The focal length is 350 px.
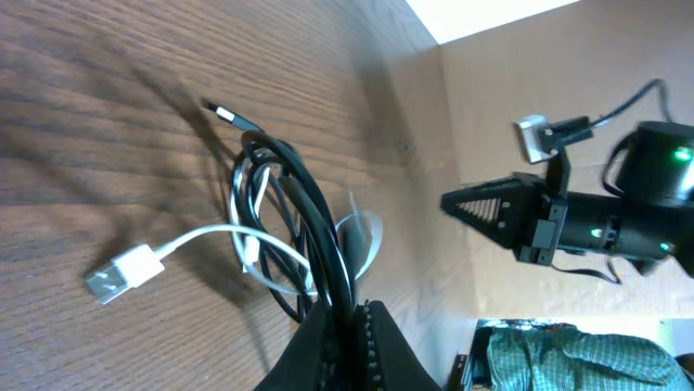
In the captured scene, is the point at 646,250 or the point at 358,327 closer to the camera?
the point at 358,327

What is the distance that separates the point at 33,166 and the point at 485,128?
3.317ft

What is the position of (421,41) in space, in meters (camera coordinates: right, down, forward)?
(0.166, -0.356, 0.813)

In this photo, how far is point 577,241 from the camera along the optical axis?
0.322 m

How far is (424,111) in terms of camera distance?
74.2 cm

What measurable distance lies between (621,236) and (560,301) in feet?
2.628

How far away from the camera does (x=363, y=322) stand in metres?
0.083

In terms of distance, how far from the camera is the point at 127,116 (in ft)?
0.551

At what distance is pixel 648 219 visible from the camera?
0.304 meters

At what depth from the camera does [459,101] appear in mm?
1009

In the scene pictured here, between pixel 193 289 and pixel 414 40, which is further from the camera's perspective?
pixel 414 40

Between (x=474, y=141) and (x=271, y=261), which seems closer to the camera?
(x=271, y=261)

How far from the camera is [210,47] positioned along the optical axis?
0.731 ft

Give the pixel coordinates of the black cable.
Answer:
(309, 210)

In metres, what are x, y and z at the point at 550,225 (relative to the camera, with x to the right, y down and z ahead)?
(0.175, 0.026, 0.305)

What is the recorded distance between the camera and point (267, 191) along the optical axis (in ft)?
0.827

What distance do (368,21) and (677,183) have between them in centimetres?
39.9

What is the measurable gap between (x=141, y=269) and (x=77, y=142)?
6.0 centimetres

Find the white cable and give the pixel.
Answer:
(185, 239)
